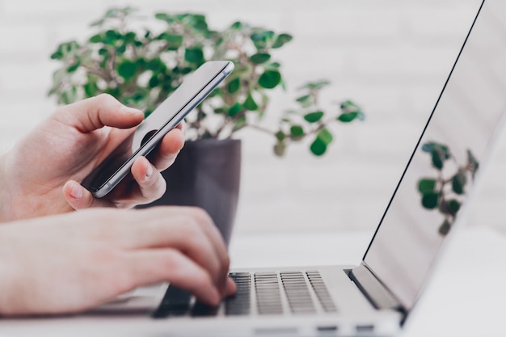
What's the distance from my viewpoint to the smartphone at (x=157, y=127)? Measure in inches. 26.0 inches
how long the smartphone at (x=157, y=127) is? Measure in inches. 5.7 inches
